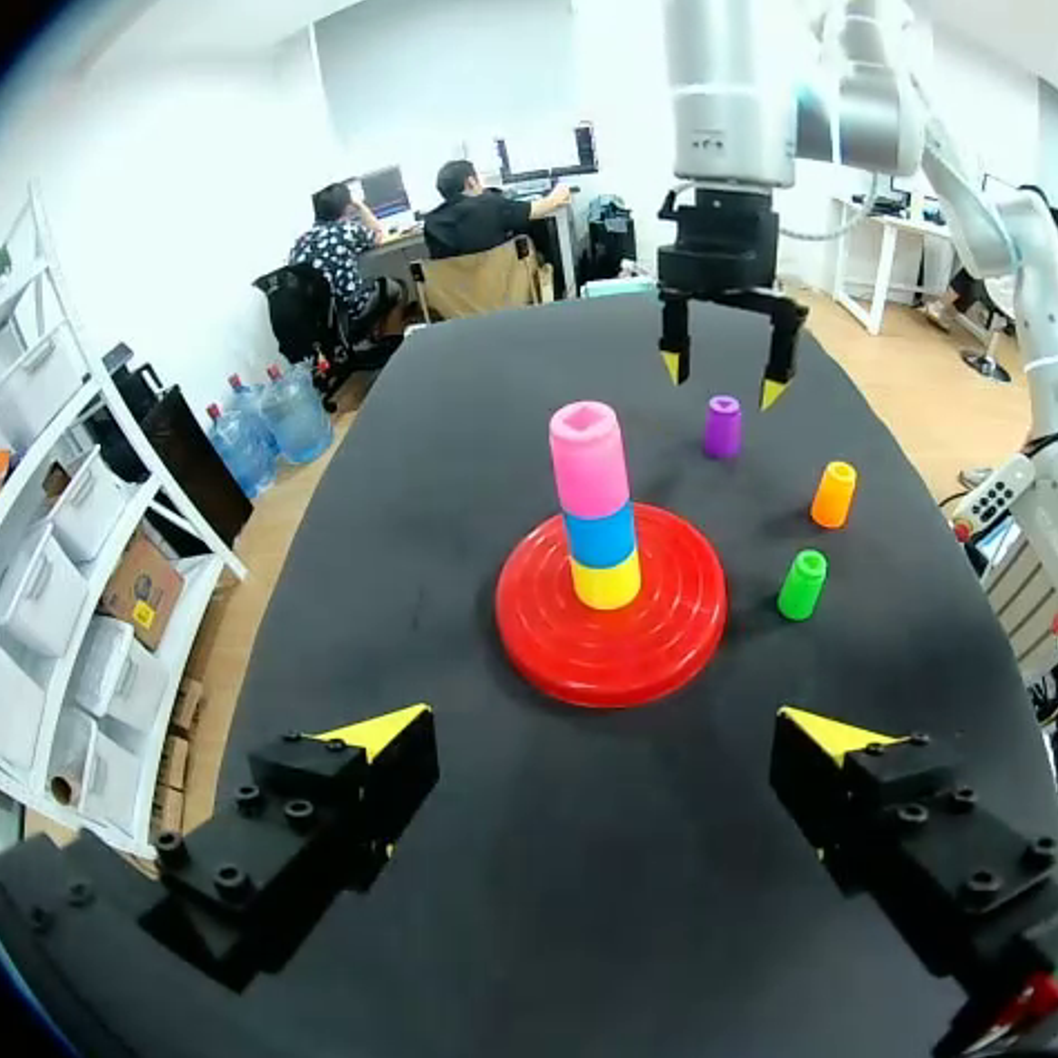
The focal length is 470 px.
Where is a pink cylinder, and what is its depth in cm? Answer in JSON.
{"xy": [588, 449], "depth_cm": 23.4}
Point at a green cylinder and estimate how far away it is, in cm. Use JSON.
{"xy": [806, 576], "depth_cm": 29.5}
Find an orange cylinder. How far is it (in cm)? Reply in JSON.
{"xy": [840, 478], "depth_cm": 34.5}
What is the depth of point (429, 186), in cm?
214.3
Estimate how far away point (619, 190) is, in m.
2.327
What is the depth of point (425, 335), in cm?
77.9
